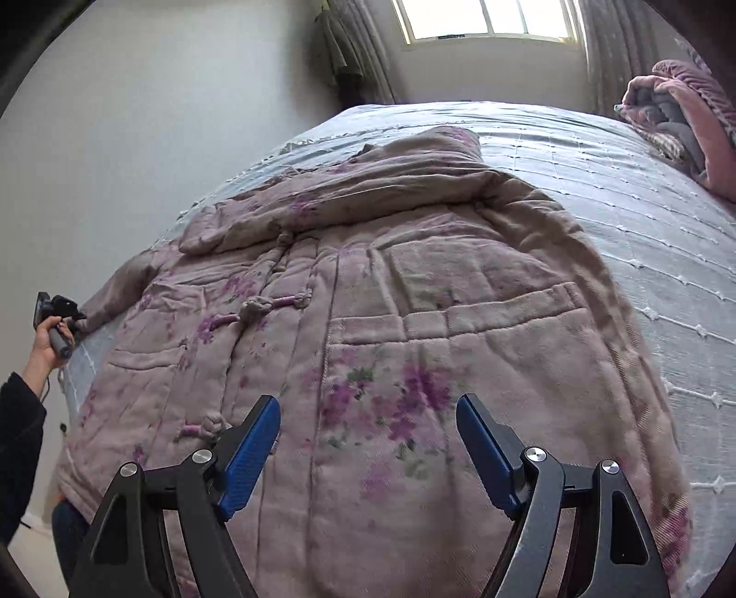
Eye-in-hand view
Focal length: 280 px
[INFO] 3D distance between the spot at <474, 500> and the spot at <314, 167>: 0.714 metres.
[INFO] pink quilted floral jacket position in the image: <382, 295>
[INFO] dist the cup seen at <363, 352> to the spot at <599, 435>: Not in view.
[INFO] the spot at <574, 195> distance to camera: 0.298 metres.
